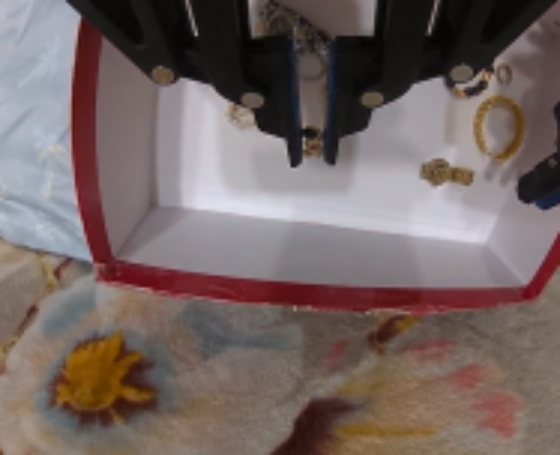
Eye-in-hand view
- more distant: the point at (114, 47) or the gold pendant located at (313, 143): The gold pendant located at (313, 143).
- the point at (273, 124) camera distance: 9.3 centimetres.
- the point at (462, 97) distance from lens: 17.2 centimetres.
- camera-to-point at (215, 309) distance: 20.0 centimetres.
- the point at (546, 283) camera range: 16.4 centimetres.
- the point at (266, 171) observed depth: 20.2 centimetres.
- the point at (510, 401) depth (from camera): 11.6 centimetres.
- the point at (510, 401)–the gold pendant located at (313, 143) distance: 22.6 centimetres.
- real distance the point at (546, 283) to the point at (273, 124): 25.3 centimetres.
